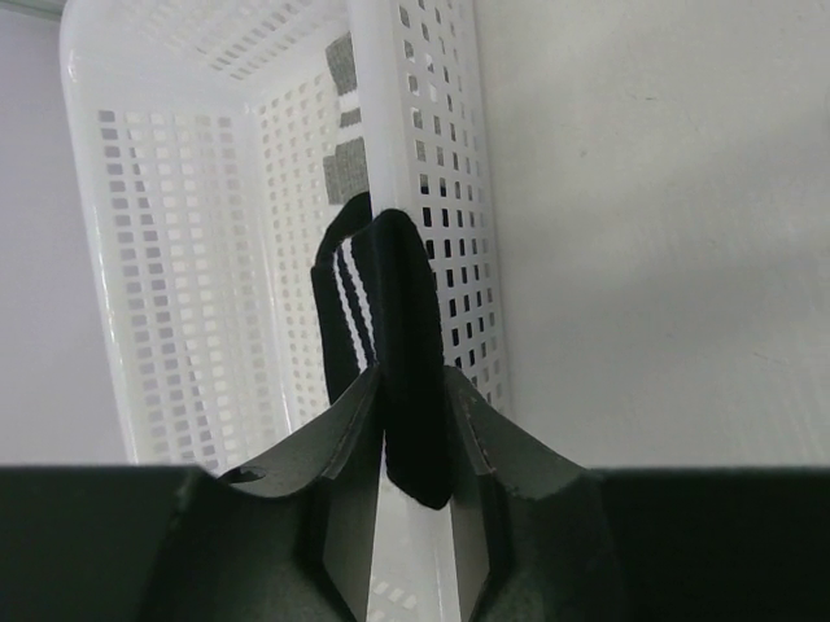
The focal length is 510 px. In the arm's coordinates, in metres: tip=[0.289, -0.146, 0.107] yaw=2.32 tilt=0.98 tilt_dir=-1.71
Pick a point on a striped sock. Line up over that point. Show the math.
Striped sock: at (387, 285)
Where the gripper would land: (573, 327)
Error right in the picture ≈ 0.000 m
Error up in the picture ≈ 0.028 m
Picture right, in the arm's axes = (cos(yaw), sin(yaw)) = (cos(2.32), sin(2.32)) = (-0.681, 0.732)
Picture up, in the arm's axes = (-sin(yaw), cos(yaw)) = (-0.732, -0.681)
Move = error right × picture right + error up × picture up = 0.000 × (-0.681, 0.732) + 0.028 × (-0.732, -0.681) = (-0.020, -0.019) m
New position = tip + move = (0.289, -0.146) + (-0.020, -0.019) = (0.269, -0.165) m
Distance to move = √((-0.020)² + (-0.019)²) = 0.028 m
Lined up before the move (within 0.02 m)? 0.028 ≥ 0.02, so no
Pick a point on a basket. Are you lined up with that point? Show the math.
Basket: at (169, 259)
Where the gripper would land: (573, 327)
Error right in the picture ≈ -0.219 m
Error up in the picture ≈ 0.025 m
Picture right, in the arm's axes = (cos(yaw), sin(yaw)) = (cos(2.32), sin(2.32)) = (-0.681, 0.732)
Picture up, in the arm's axes = (-sin(yaw), cos(yaw)) = (-0.732, -0.681)
Move = error right × picture right + error up × picture up = -0.219 × (-0.681, 0.732) + 0.025 × (-0.732, -0.681) = (0.131, -0.177) m
New position = tip + move = (0.289, -0.146) + (0.131, -0.177) = (0.420, -0.323) m
Distance to move = √(0.131² + (-0.177)²) = 0.220 m
Lined up (within 0.02 m)? 0.220 ≥ 0.02, so no
